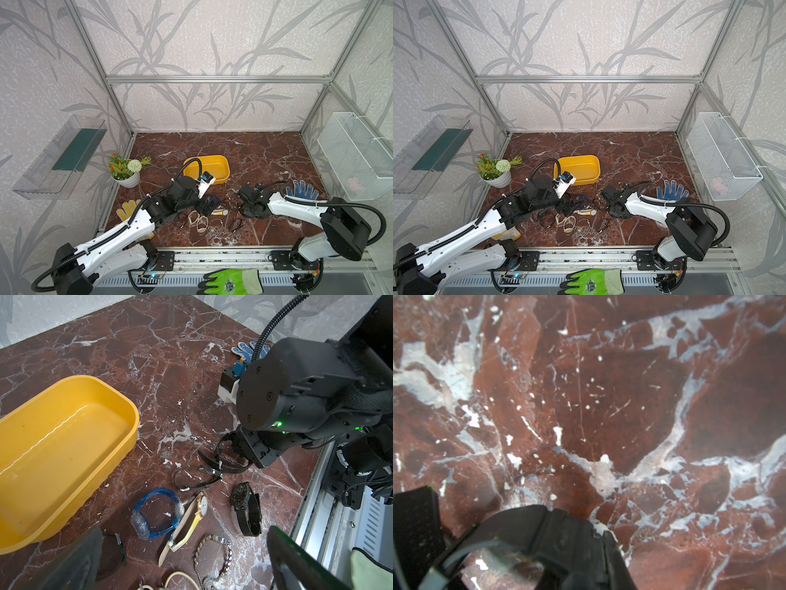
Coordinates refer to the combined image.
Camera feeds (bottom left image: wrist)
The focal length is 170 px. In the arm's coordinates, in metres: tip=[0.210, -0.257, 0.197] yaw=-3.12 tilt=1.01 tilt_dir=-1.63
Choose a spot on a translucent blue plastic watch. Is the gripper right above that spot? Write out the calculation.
Translucent blue plastic watch: pixel (154, 515)
Spot straight below the gripper: (171, 542)
Error right in the image: about -0.028 m
Error up in the image: about 0.036 m
Image right, in the arm's axes = (cos(yaw), sin(yaw)) = (cos(-3.12), sin(-3.12)) = (-1.000, -0.022)
Image up, in the arm's axes = (-sin(yaw), cos(yaw)) = (0.022, -1.000)
Move = error right * image right + error up * image up = -0.028 * (-1.000, -0.022) + 0.036 * (0.022, -1.000) = (0.029, -0.035) m
Target = tip + move = (0.210, -0.257) + (0.029, -0.035) = (0.239, -0.292) m
Length of the move = sqrt(0.029^2 + (-0.035)^2) = 0.045 m
Lined up (within 0.02 m)? 0.045 >= 0.02, so no
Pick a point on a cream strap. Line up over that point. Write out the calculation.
Cream strap: pixel (193, 517)
Spot straight below the gripper: (171, 542)
Error right in the image: about 0.037 m
Error up in the image: about 0.034 m
Image right, in the arm's axes = (cos(yaw), sin(yaw)) = (cos(-3.12), sin(-3.12)) = (-1.000, -0.022)
Image up, in the arm's axes = (-sin(yaw), cos(yaw)) = (0.022, -1.000)
Move = error right * image right + error up * image up = 0.037 * (-1.000, -0.022) + 0.034 * (0.022, -1.000) = (-0.036, -0.035) m
Target = tip + move = (0.210, -0.257) + (-0.036, -0.035) = (0.174, -0.292) m
Length of the move = sqrt((-0.036)^2 + (-0.035)^2) = 0.050 m
Lined up to begin with (within 0.02 m)? 0.050 >= 0.02, so no
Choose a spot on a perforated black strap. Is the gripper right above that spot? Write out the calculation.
Perforated black strap: pixel (229, 469)
Spot straight below the gripper: (171, 542)
Error right in the image: about 0.108 m
Error up in the image: about 0.115 m
Image right, in the arm's axes = (cos(yaw), sin(yaw)) = (cos(-3.12), sin(-3.12)) = (-1.000, -0.022)
Image up, in the arm's axes = (-sin(yaw), cos(yaw)) = (0.022, -1.000)
Move = error right * image right + error up * image up = 0.108 * (-1.000, -0.022) + 0.115 * (0.022, -1.000) = (-0.105, -0.117) m
Target = tip + move = (0.210, -0.257) + (-0.105, -0.117) = (0.105, -0.374) m
Length of the move = sqrt((-0.105)^2 + (-0.117)^2) = 0.157 m
Lined up (within 0.02 m)? 0.157 >= 0.02, so no
